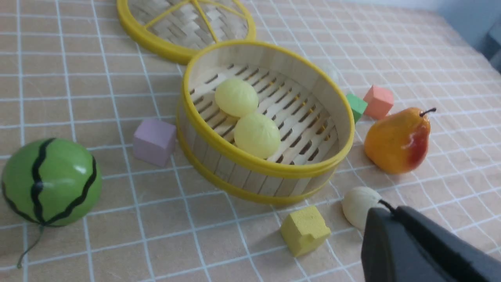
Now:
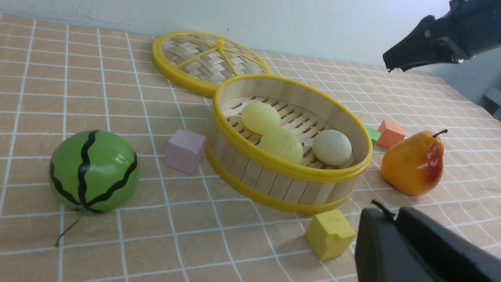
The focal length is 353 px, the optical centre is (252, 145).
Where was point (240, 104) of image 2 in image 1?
[216, 76]
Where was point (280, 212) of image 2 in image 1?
[255, 204]
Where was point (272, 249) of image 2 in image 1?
[245, 249]
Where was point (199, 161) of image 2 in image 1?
[170, 151]
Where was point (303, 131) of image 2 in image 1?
[283, 107]
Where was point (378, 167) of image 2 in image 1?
[361, 141]
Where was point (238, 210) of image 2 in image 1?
[212, 205]
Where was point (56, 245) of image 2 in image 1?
[18, 265]
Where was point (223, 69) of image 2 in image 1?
[197, 27]
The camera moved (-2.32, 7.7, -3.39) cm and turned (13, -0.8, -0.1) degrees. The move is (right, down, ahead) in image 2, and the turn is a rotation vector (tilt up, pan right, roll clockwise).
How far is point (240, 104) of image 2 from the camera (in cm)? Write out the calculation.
Match in image 1: (216, 76)
Lens distortion: small
With the camera's turn undone = (216, 76) rotated by (-13, 0.8, 0.1) degrees = (222, 157)
Disparity in y = 157 - 104 = 53 px
Pixels from centre = 157 - 145 = 12 px
Depth = (focal length × move down - pixels from centre × move ahead) / disparity = (353 × 7.7 - 12 × (-3.39)) / 53 = (2718.1 - (-40.68)) / 53 = 2758.78 / 53 = 52.1 cm
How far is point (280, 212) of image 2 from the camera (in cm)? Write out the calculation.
Match in image 1: (255, 204)
Lens distortion: small
With the camera's turn undone = (255, 204) rotated by (-13, 0.8, 0.1) degrees = (260, 291)
Disparity in y = 291 - 212 = 79 px
Pixels from centre = 291 - 145 = 146 px
Depth = (focal length × move down - pixels from centre × move ahead) / disparity = (353 × 7.7 - 146 × (-3.39)) / 79 = (2718.1 - (-494.94)) / 79 = 3213.04 / 79 = 40.7 cm
